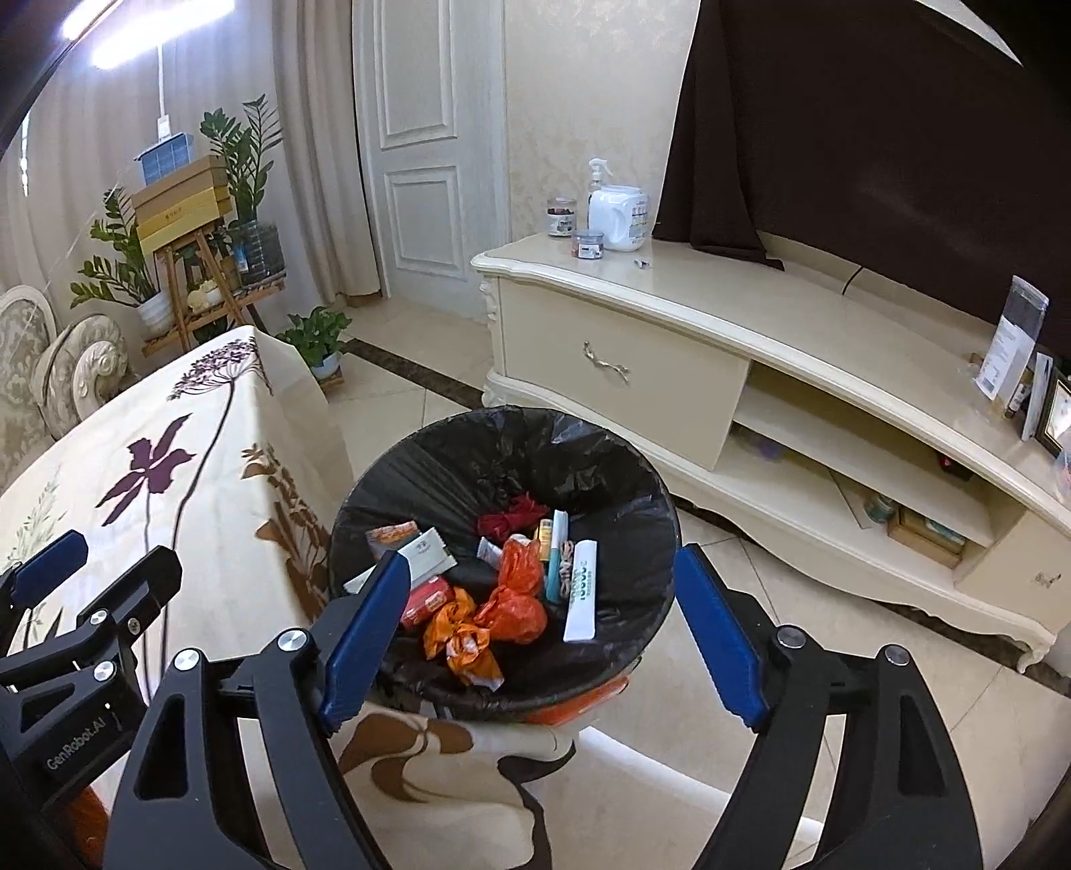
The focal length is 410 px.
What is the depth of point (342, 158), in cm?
146.2
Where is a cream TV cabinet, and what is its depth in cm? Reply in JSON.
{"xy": [669, 314], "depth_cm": 65.2}
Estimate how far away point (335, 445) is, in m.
0.611
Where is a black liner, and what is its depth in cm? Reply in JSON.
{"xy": [509, 435], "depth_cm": 39.6}
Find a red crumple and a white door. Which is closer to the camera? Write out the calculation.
Red crumple: pixel (512, 512), depth ≈ 39.7 cm
White door: pixel (422, 134), depth ≈ 129.9 cm
Comparison: 39.7 < 129.9
Closer: red crumple
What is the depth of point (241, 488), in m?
0.199
